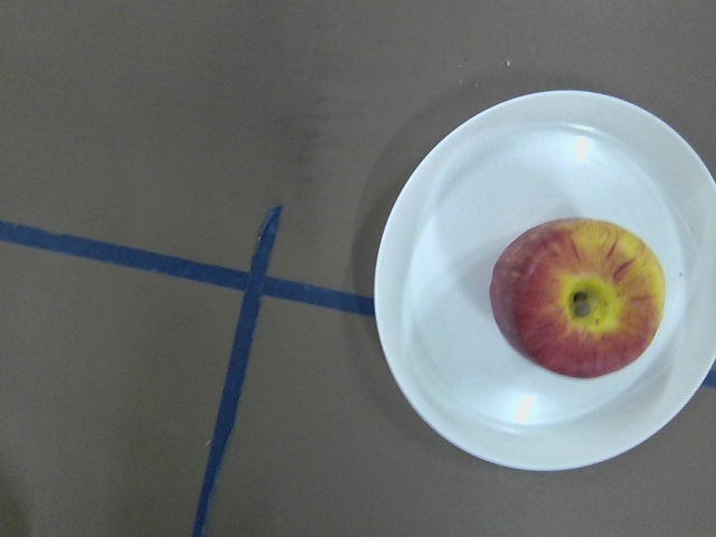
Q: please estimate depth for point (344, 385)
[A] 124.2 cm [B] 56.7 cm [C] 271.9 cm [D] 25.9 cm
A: [D] 25.9 cm
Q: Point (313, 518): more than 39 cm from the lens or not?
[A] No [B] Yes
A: [A] No
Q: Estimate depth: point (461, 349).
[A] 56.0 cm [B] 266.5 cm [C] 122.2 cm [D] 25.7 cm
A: [D] 25.7 cm
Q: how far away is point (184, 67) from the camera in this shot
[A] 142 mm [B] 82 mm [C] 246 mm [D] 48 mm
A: [C] 246 mm
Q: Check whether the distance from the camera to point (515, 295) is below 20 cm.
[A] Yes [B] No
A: [B] No
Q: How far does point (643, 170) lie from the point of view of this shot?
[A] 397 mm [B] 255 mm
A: [B] 255 mm
